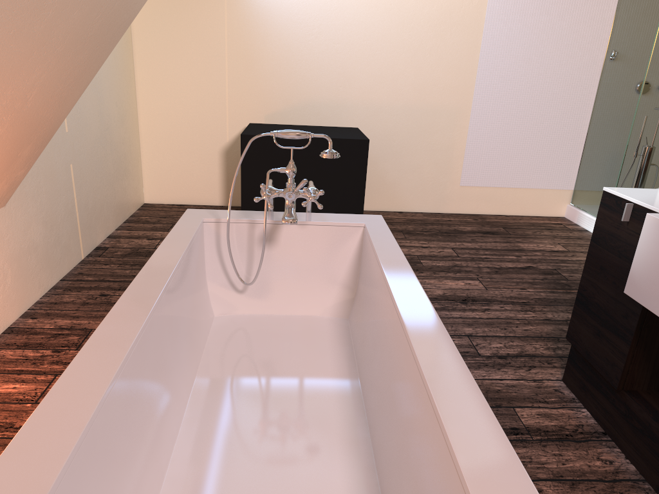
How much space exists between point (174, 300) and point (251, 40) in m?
3.62

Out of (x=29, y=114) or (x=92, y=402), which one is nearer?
(x=92, y=402)

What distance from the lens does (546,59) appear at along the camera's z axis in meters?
4.83

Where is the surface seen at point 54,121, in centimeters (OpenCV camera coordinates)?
(-115, -62, 238)

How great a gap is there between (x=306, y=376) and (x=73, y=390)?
35.3 inches

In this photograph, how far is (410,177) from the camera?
5140 mm

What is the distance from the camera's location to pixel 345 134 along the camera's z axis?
13.5ft

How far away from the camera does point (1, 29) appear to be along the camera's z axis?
1.45 m

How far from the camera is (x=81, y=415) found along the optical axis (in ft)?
3.16

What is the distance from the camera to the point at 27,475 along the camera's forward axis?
828mm

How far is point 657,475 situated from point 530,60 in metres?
3.91

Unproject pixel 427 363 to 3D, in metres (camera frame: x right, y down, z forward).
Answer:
(0.21, 0.20, 1.19)

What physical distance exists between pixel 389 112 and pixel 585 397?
10.7 feet

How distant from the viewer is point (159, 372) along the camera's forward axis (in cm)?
146

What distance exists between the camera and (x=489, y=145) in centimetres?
506

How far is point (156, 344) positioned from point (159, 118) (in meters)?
3.85

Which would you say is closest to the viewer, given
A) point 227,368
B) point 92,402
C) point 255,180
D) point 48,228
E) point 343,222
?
point 92,402

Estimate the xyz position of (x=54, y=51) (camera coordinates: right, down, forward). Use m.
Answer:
(-0.90, -0.71, 1.86)

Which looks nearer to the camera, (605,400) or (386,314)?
(386,314)

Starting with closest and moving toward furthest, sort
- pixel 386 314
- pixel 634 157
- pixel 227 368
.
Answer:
pixel 386 314, pixel 227 368, pixel 634 157

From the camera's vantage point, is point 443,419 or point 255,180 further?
point 255,180

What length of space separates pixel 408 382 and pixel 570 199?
15.1 feet

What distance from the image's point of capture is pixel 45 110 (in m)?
2.19
